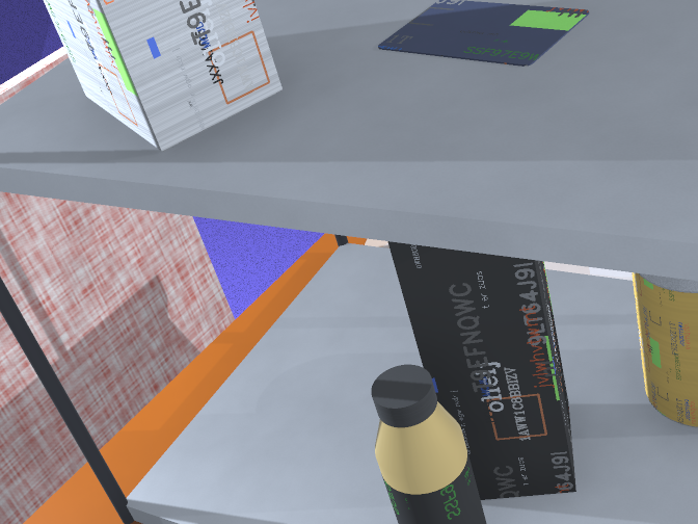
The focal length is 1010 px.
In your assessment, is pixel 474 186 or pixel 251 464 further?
pixel 251 464

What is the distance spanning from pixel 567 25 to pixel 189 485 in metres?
0.379

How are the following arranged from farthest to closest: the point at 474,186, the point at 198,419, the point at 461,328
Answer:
the point at 198,419 → the point at 461,328 → the point at 474,186

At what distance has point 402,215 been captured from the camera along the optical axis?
0.360m

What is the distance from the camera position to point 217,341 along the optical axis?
0.791m

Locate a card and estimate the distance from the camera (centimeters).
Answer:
(485, 31), 46.2 centimeters

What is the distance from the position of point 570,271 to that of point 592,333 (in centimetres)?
9.0

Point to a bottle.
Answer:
(422, 452)

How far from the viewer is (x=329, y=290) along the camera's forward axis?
78.3 centimetres

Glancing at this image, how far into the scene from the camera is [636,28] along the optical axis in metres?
0.428

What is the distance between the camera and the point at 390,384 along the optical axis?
486 millimetres

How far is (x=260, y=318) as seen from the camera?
801 millimetres

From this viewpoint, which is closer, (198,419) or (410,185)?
(410,185)

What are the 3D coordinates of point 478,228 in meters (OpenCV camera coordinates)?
(0.044, -0.012, 0.345)

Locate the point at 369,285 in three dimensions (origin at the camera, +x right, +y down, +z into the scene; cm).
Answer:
(1.6, 1.8, 77.5)

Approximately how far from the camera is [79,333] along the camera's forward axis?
1.080 m

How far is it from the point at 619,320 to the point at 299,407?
0.223 metres

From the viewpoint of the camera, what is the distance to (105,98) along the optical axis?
0.484m

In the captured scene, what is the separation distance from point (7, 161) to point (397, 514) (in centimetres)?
25.9
